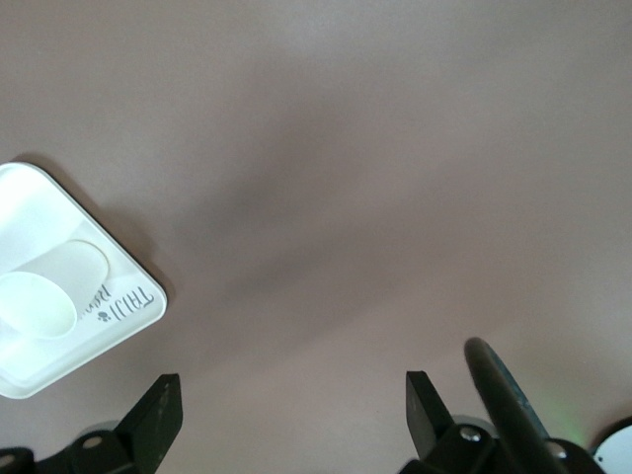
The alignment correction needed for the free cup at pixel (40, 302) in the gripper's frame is 249 mm left and 23 mm down.
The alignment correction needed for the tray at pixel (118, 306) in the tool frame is 223 mm left and 54 mm down.
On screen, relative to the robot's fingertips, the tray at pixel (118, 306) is higher.
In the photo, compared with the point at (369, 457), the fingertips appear higher.
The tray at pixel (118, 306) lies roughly 366 mm from the fingertips.
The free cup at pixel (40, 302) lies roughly 317 mm from the fingertips.
